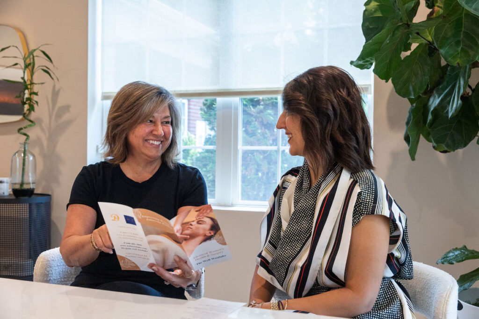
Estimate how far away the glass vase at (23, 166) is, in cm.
317.2
